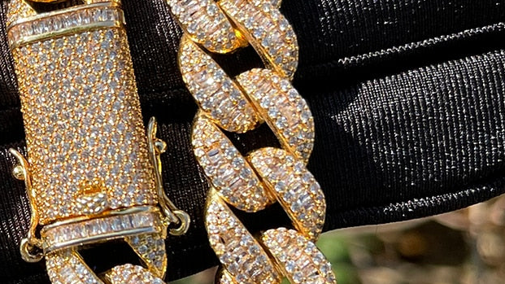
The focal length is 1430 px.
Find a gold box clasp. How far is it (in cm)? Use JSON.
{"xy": [85, 133], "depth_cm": 18.9}
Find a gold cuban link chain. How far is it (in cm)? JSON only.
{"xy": [241, 181], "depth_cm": 18.9}
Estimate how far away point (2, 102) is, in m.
0.20
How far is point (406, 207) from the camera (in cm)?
20.6
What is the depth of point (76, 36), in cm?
18.9
